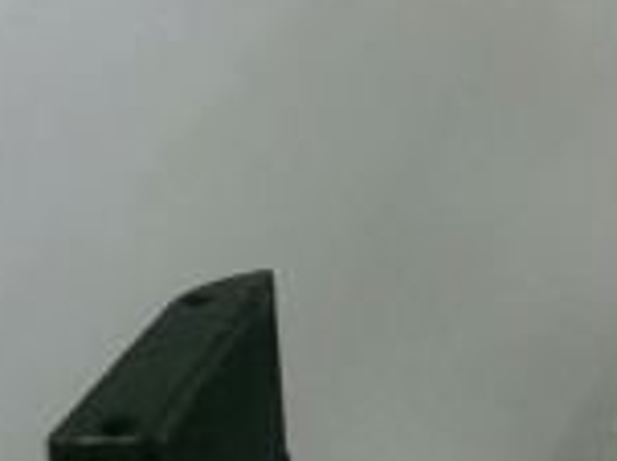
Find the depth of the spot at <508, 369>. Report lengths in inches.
7.0
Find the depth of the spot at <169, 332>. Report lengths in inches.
3.4
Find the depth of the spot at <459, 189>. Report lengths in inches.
8.2
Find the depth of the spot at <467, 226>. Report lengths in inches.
8.0
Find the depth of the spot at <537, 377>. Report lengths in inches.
6.9
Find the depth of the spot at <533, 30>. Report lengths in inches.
9.5
